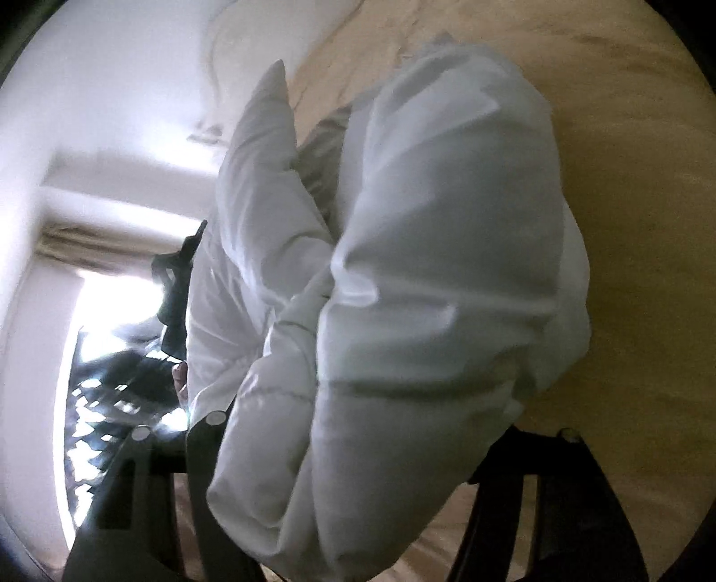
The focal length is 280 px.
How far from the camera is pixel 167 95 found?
3.442 ft

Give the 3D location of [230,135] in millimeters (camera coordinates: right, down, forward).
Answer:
(-838, -1069, 1467)

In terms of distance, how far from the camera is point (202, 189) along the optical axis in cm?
173.0

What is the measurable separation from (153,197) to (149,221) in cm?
18.5

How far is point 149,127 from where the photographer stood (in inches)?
46.24

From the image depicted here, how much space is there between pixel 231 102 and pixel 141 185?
0.945 meters

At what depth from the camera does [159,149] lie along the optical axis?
1.350m

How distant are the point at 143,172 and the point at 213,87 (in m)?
0.837

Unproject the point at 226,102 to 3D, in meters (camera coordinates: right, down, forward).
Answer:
(-0.811, -1.208, 1.262)

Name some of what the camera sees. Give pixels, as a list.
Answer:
- bright window (90,336)
- tan bedspread (627,179)

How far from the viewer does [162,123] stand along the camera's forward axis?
1196mm

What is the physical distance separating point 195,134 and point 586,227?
2038 mm

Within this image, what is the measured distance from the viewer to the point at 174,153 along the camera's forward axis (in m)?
1.431

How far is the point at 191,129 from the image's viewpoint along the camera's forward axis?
1.330 m

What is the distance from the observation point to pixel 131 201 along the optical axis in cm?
149.7
